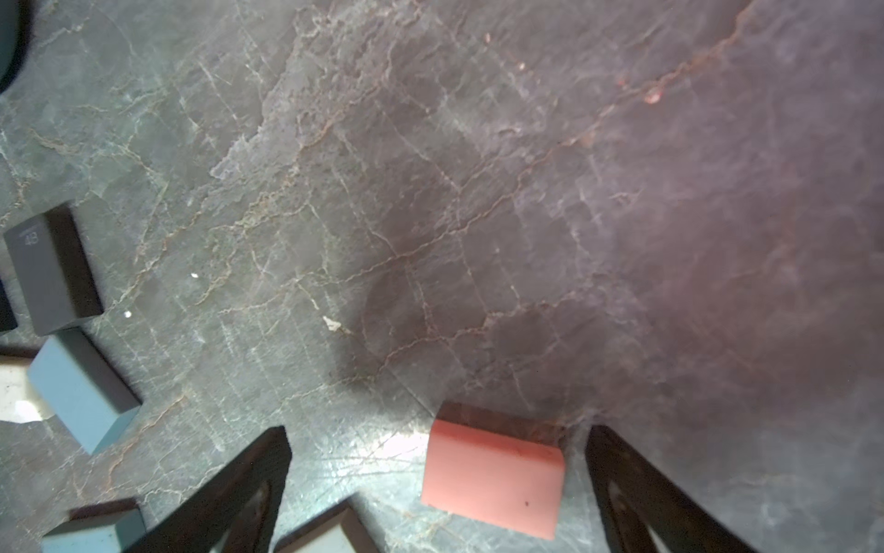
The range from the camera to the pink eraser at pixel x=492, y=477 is 10.2 cm.
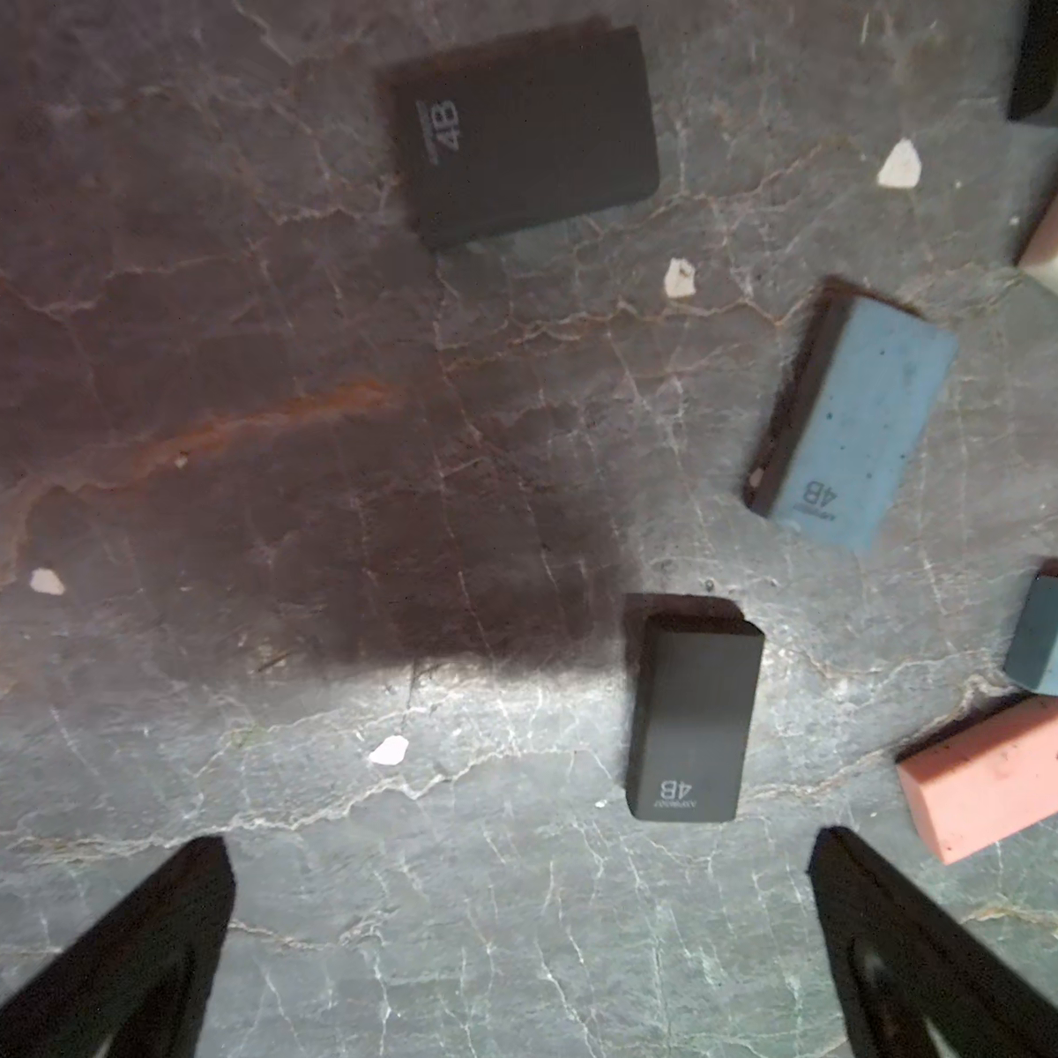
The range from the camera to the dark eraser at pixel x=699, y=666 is 12.9 cm.
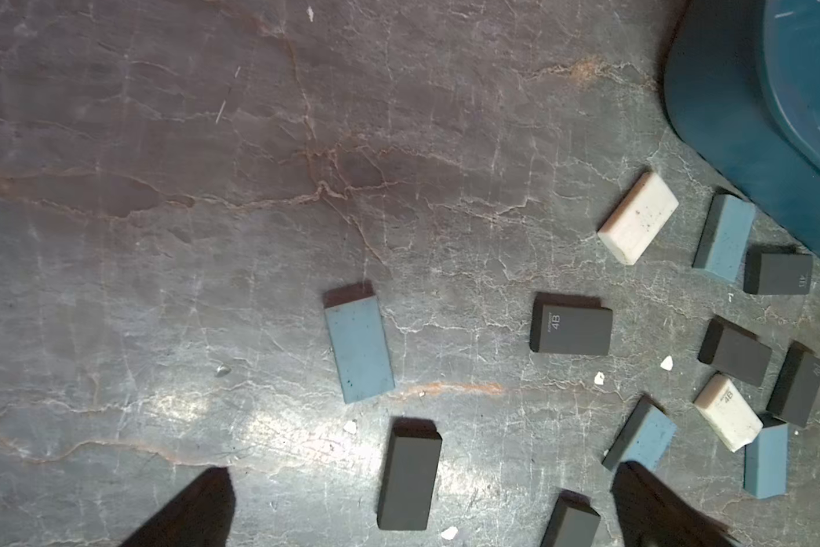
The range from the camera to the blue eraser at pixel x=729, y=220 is 23.1 cm.
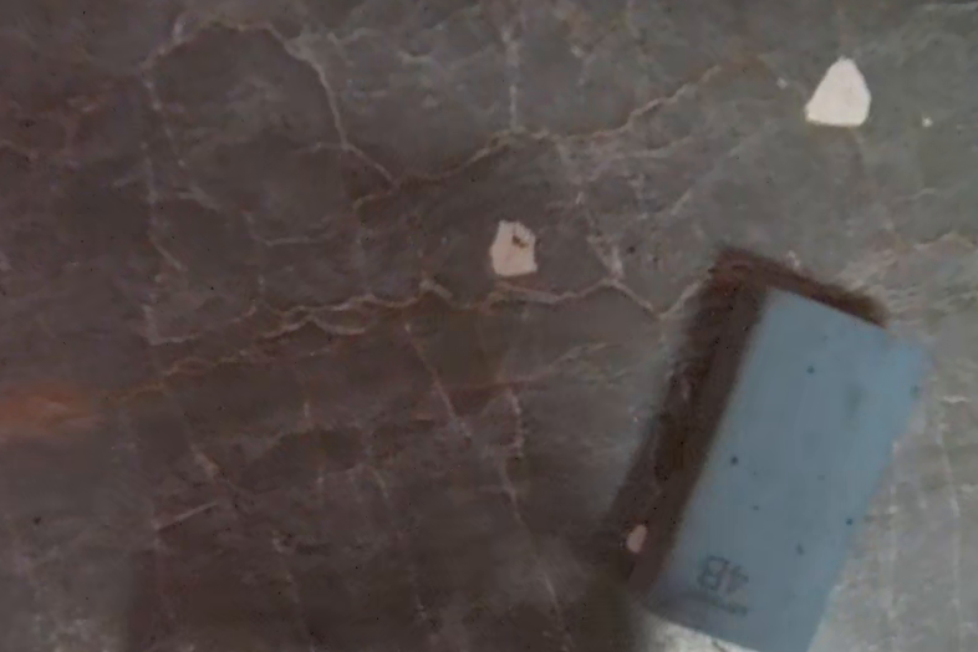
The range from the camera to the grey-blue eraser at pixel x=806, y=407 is 11.1 cm.
